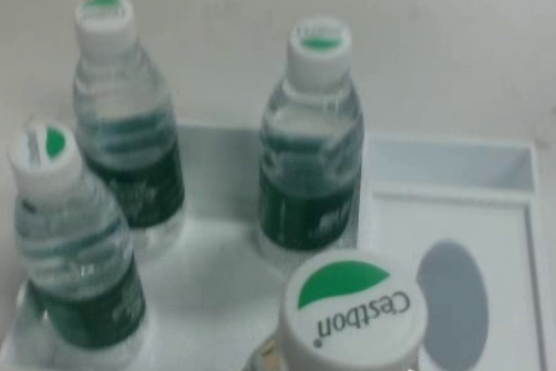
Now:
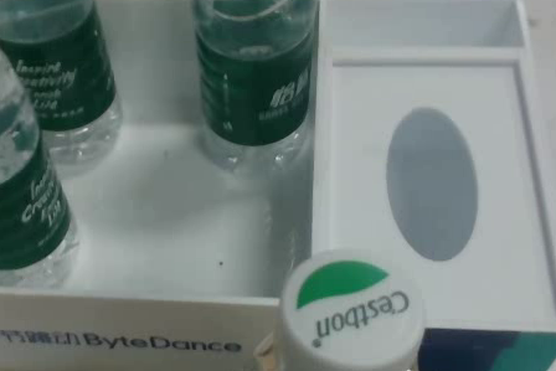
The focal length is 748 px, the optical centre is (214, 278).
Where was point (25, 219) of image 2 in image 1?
[115, 315]
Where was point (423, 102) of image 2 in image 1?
[446, 234]
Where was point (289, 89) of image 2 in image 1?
[335, 214]
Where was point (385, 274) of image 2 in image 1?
moved
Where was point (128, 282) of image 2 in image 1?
[189, 361]
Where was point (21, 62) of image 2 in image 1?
[114, 181]
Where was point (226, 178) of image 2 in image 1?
[274, 272]
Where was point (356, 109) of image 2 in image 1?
[390, 237]
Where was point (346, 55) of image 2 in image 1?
[385, 188]
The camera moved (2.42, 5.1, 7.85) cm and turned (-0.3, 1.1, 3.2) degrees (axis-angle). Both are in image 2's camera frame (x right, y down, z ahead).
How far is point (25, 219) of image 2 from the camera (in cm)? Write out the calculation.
Same point in image 1: (115, 315)
Lens distortion: small
With the camera's turn undone = (115, 315) rotated by (0.3, -1.1, -3.2) degrees = (103, 317)
Shift in y = 317 − 219 = 98 px
Pixels from centre = 317 − 278 = 39 px
Depth = (focal length × move down − pixels from centre × move ahead) / shift = (748 × 5.1 − 39 × 7.85) / 98 = (3814.8 − 306.15) / 98 = 3508.65 / 98 = 35.8 cm
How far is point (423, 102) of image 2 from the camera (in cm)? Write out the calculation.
Same point in image 1: (446, 234)
Lens distortion: small
With the camera's turn undone = (446, 234) rotated by (0.3, -1.1, -3.2) degrees = (428, 218)
Shift in y = 218 − 102 = 116 px
Pixels from centre = 218 − 278 = -60 px
Depth = (focal length × move down − pixels from centre × move ahead) / shift = (748 × 5.1 − (-60) × 7.85) / 116 = (3814.8 − (-471)) / 116 = 4285.8 / 116 = 36.9 cm
